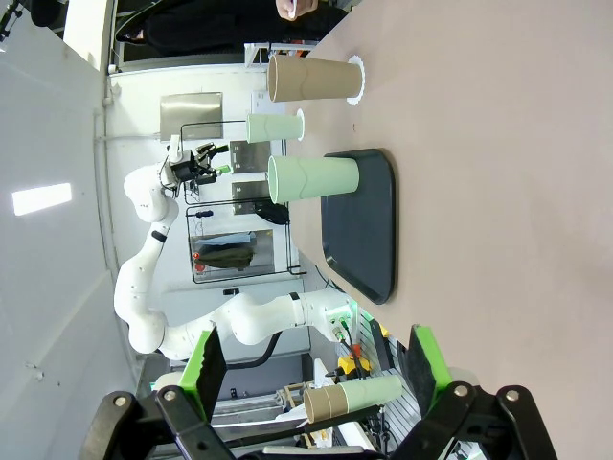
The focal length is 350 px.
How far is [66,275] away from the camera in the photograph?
2650 mm

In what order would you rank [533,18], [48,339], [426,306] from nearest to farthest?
[533,18], [426,306], [48,339]

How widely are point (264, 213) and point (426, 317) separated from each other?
12.699ft

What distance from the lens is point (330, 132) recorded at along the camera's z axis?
2.478 feet

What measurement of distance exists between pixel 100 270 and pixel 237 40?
2.906 meters

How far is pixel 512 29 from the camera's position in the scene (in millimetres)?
246

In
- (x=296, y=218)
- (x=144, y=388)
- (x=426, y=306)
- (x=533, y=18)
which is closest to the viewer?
(x=533, y=18)

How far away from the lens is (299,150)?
1.026m

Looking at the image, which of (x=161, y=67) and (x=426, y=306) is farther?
(x=161, y=67)

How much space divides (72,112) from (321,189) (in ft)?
11.172

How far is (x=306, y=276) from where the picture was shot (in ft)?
14.773

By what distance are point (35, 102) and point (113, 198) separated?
1932 millimetres

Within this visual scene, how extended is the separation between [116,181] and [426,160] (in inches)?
168.23

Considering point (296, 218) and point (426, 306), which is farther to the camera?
point (296, 218)

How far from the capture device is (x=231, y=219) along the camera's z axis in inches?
169.76

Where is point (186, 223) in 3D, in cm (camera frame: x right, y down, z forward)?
(-152.8, -23.3, 416.2)

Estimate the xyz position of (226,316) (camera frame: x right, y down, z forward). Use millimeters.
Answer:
(-253, 229, 1035)

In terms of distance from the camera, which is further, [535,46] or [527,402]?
[535,46]

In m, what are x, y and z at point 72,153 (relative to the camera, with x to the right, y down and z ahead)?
(-2.353, -0.883, 2.823)

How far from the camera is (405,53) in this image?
0.428 meters

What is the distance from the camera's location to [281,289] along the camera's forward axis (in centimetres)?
464.6

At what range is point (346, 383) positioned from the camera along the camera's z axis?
2.700ft

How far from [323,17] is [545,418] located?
2562 mm
